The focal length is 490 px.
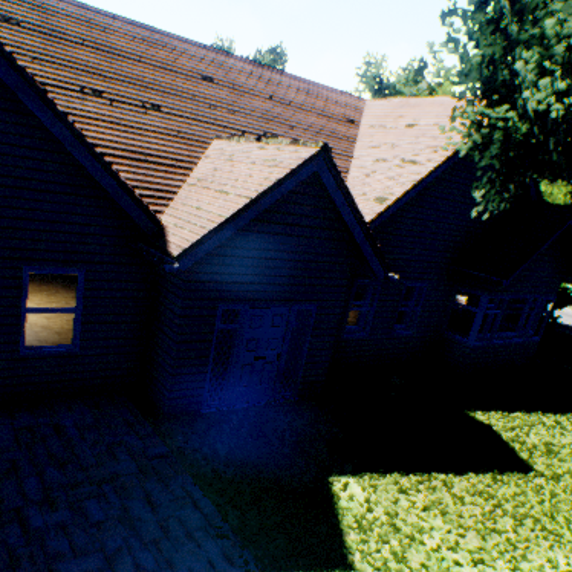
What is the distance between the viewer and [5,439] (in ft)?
23.8

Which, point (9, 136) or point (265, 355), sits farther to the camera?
point (265, 355)

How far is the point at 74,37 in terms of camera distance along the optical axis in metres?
11.0

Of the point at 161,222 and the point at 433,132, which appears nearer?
the point at 161,222

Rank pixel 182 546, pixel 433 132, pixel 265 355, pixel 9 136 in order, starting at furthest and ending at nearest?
1. pixel 433 132
2. pixel 265 355
3. pixel 9 136
4. pixel 182 546

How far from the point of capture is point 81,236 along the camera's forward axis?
27.6 ft

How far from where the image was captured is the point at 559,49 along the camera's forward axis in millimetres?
7848

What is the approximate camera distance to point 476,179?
1495 centimetres

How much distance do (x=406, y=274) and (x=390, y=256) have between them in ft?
3.17

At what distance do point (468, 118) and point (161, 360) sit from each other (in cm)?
763

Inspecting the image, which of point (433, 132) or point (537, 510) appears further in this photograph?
point (433, 132)

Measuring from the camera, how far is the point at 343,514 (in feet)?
24.1

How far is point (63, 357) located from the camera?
28.7 ft

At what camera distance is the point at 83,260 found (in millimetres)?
8532

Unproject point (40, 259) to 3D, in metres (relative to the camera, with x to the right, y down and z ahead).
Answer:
(-4.23, -0.44, 8.07)

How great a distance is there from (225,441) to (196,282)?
2956 millimetres

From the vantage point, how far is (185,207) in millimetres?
9120

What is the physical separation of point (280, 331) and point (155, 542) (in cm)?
530

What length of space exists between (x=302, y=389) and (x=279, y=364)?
1.09m

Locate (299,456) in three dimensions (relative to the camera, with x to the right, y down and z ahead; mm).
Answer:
(204, 3110, 8666)

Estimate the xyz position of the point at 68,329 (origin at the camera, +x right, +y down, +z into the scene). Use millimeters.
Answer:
(-5825, 1181, 12421)

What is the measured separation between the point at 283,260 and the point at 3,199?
5086 millimetres

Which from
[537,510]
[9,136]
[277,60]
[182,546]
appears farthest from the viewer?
[277,60]
